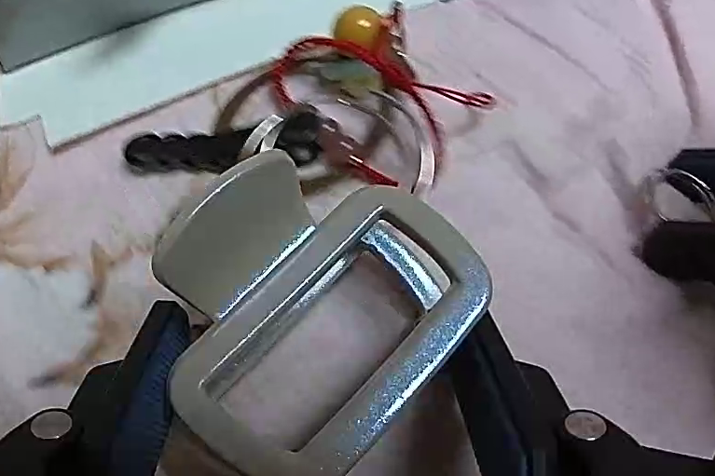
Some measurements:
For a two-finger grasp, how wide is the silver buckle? 0.051m.
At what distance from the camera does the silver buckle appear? 0.107m.
